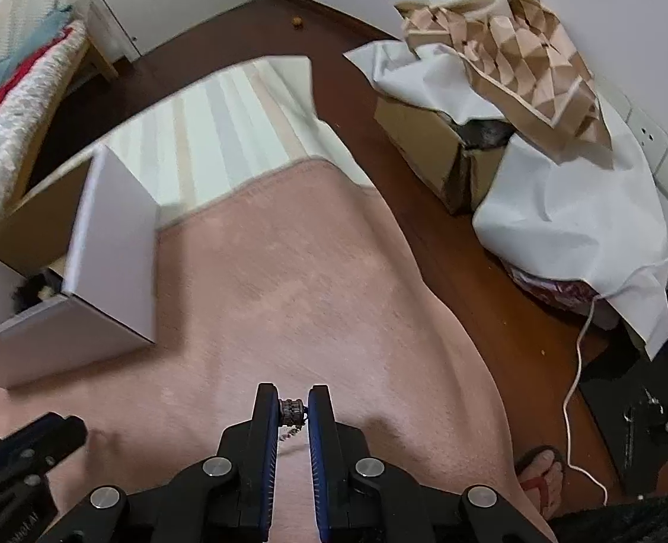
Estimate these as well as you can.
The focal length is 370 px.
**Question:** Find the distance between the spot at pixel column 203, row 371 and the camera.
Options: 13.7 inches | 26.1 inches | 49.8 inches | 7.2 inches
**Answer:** 7.2 inches

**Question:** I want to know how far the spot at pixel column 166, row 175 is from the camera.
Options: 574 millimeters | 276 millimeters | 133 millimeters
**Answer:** 276 millimeters

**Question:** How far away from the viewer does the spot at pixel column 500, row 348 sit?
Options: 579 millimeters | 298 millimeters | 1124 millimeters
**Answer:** 579 millimeters

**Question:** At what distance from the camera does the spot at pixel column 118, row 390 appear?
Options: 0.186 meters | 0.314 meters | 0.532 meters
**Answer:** 0.186 meters

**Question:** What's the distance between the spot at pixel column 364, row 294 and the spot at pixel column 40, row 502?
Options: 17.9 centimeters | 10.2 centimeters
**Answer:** 17.9 centimeters

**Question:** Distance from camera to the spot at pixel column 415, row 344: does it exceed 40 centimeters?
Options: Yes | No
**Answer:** No

